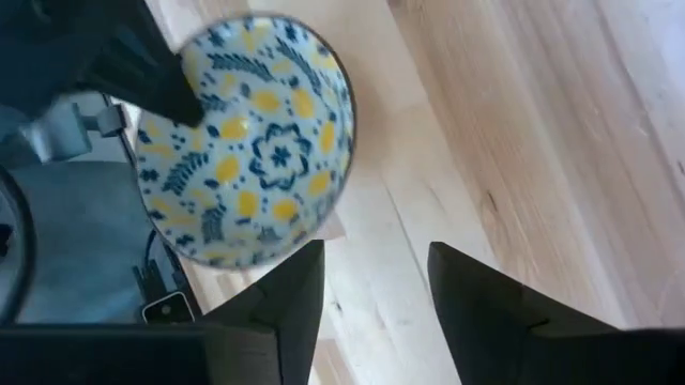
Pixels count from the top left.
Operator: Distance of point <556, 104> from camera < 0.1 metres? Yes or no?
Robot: No.
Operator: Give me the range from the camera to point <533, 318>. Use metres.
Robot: 0.06 metres.
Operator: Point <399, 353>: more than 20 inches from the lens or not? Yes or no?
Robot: No.
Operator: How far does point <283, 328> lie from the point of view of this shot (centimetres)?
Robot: 6 centimetres.
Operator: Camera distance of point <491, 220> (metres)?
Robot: 0.18 metres.
